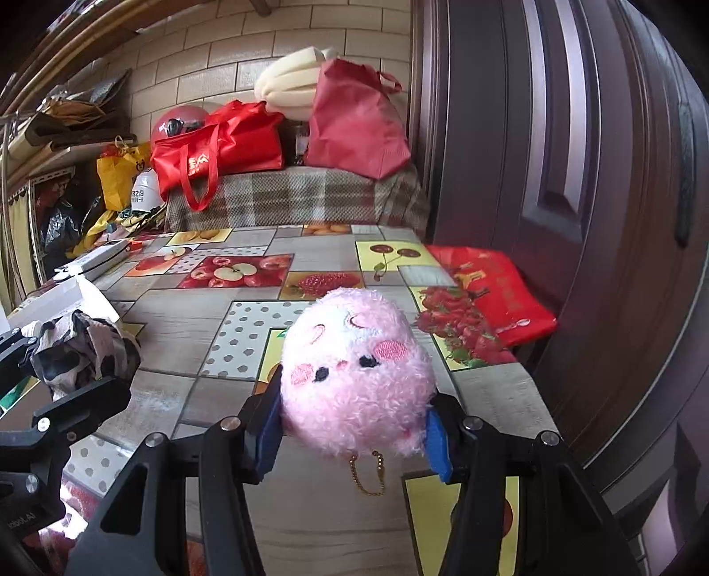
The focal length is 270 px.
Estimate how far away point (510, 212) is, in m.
0.58
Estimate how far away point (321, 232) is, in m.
0.53
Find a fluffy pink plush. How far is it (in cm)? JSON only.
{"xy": [354, 372], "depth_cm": 8.5}
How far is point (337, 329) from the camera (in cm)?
10.0
